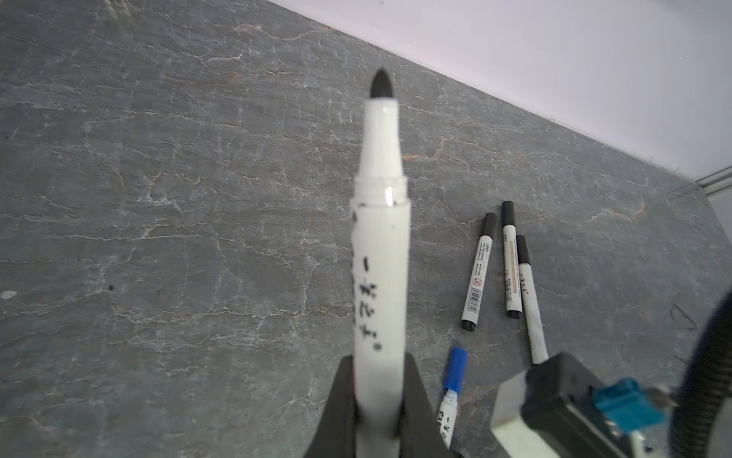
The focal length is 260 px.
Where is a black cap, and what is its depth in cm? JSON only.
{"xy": [522, 249], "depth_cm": 30.8}
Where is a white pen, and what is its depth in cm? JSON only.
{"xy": [379, 202], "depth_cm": 5.3}
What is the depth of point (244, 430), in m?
0.180
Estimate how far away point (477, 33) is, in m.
0.392
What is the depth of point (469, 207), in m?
0.324
